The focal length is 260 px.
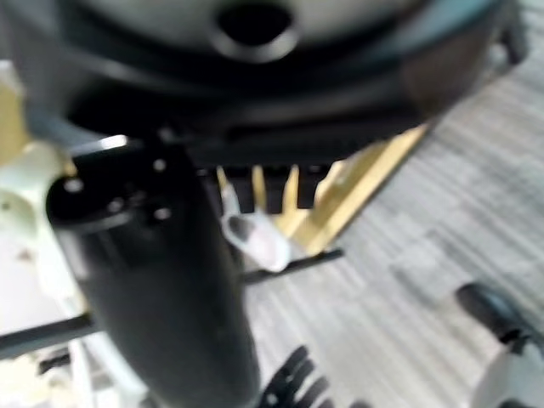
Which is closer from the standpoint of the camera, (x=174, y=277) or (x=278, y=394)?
(x=174, y=277)

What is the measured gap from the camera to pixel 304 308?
945 mm

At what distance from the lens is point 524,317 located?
515 millimetres

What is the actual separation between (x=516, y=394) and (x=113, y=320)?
0.407m

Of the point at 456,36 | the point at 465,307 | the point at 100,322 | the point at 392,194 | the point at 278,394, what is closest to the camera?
the point at 456,36

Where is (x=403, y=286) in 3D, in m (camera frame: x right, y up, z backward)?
(0.345, -0.196, -0.682)

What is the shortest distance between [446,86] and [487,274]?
68.3 cm

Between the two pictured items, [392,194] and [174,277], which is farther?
[392,194]

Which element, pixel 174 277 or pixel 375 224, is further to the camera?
pixel 375 224

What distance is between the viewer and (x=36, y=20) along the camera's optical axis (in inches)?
1.54

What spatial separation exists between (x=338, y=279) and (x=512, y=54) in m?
0.670

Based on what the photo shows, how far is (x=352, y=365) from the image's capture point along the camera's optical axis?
0.807 meters

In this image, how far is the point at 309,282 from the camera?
913mm

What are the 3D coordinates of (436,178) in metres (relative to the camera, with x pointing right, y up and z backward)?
(0.394, 0.081, -0.621)

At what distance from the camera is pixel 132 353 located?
71 millimetres

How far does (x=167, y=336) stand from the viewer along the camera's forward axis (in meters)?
0.069

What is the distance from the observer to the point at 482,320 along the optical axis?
519mm

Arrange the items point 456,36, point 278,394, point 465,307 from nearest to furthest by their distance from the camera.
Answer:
point 456,36, point 278,394, point 465,307

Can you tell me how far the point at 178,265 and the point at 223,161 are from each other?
0.033 m

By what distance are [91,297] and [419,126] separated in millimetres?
90

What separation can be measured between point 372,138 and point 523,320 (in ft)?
2.083

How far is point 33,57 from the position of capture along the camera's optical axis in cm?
4.4

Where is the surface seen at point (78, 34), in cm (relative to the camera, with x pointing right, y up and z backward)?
(-3.2, 2.9, -4.2)
